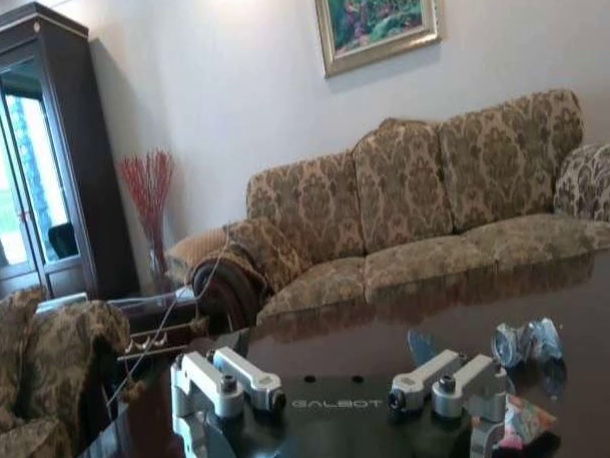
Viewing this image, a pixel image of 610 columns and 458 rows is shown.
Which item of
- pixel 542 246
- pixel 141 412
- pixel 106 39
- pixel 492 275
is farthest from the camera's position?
pixel 106 39

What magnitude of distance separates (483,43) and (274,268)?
5.568 ft

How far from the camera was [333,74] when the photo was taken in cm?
227.3

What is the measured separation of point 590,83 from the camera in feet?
6.392

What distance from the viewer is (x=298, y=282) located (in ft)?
5.506

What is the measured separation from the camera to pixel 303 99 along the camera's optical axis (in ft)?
7.662

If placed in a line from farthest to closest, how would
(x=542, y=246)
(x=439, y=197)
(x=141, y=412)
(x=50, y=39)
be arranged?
(x=50, y=39), (x=439, y=197), (x=542, y=246), (x=141, y=412)

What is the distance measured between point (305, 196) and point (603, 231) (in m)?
1.446

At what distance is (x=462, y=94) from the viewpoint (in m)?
2.111

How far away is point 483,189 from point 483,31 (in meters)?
0.819

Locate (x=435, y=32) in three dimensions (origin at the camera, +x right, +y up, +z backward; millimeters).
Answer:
(841, 949, -2085)

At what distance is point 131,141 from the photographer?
8.709ft

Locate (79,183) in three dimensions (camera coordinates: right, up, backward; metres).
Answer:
(-1.602, 0.240, -2.328)

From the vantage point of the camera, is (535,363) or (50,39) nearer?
(535,363)

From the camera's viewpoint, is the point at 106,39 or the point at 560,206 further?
the point at 106,39

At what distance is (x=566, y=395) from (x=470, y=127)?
163.1 centimetres

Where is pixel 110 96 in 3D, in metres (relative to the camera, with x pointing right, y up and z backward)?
(-1.571, 0.803, -2.650)

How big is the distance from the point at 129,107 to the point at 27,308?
1.764 m

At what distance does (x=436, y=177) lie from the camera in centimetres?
191.1

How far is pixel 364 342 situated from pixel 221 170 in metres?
1.951

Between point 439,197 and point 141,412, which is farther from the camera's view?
point 439,197

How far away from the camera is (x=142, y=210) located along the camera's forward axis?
247.1cm

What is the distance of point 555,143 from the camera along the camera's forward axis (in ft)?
5.692
